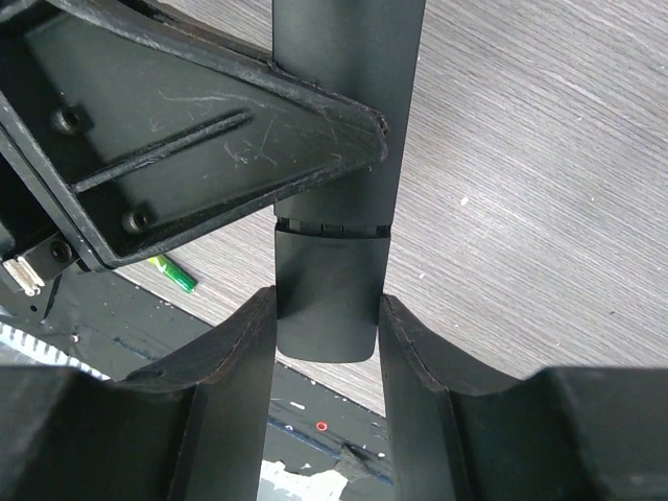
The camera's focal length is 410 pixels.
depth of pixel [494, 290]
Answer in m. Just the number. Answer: 0.296
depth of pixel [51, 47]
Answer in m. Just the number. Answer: 0.096
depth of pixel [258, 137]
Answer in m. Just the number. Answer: 0.106
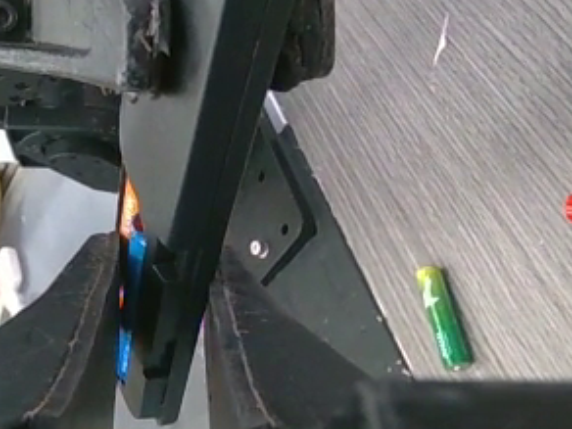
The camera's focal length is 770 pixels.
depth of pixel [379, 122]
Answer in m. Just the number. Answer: 0.381
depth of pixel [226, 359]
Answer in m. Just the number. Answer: 0.097
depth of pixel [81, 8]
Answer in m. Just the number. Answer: 0.111
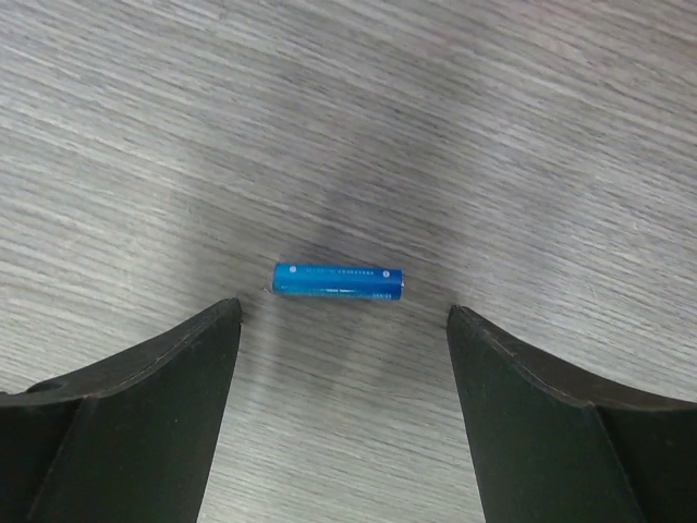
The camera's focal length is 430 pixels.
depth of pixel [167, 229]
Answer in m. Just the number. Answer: 0.145
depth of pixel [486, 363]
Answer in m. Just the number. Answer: 0.108
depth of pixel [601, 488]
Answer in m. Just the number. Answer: 0.063
